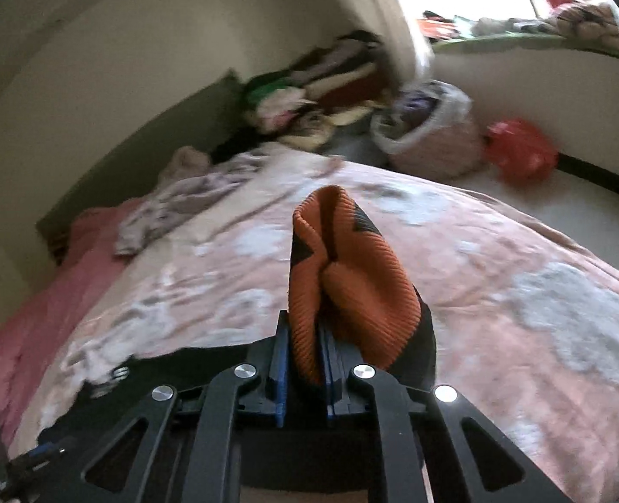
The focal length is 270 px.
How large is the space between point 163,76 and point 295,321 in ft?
7.870

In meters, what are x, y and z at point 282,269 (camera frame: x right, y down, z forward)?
(-0.037, 0.025, 0.362)

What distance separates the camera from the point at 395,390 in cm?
6.9

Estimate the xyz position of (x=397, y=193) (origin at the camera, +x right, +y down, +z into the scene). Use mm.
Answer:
(134, -88, 384)

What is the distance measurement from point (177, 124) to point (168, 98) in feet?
1.143

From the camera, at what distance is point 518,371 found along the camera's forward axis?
13.1cm

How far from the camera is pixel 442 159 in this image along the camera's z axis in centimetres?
114.9

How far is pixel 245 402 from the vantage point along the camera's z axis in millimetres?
68

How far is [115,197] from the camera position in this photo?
5.230ft

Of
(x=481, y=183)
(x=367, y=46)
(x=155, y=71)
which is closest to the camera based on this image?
(x=481, y=183)

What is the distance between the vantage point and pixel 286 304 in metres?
0.299

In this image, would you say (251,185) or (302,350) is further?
(251,185)

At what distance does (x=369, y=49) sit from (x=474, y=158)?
990 millimetres

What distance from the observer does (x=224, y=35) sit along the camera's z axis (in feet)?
5.361

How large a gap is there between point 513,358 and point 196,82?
2.401 m

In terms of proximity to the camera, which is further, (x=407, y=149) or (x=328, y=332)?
(x=407, y=149)

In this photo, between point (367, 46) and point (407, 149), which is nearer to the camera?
point (407, 149)

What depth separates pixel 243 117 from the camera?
1.784 m

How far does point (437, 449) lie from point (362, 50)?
75.73 inches

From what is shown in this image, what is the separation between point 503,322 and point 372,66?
173.3cm

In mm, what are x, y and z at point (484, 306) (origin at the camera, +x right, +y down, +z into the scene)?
(145, 45, 183)

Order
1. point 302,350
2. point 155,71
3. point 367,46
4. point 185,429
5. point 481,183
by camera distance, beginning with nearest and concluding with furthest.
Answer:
point 185,429 < point 302,350 < point 481,183 < point 367,46 < point 155,71

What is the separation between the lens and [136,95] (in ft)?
5.146
